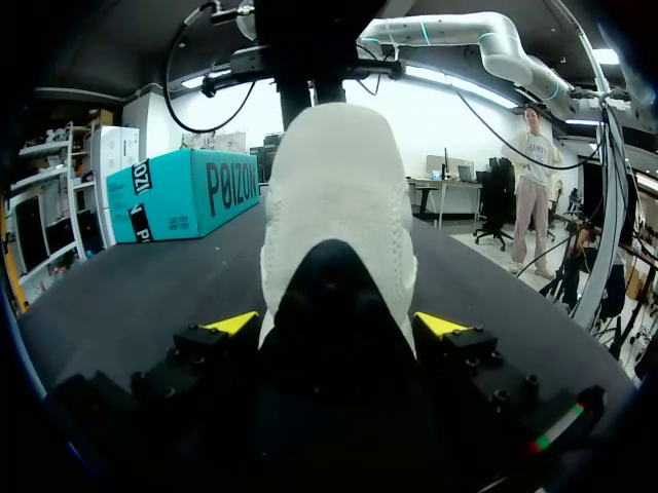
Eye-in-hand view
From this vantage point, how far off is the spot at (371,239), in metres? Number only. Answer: 0.077
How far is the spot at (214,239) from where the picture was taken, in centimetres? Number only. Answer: 31.7
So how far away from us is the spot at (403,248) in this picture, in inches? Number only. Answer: 3.2
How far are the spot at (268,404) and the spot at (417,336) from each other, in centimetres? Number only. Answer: 7.9
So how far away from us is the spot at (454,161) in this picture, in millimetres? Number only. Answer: 2971
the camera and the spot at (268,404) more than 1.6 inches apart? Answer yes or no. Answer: Yes.
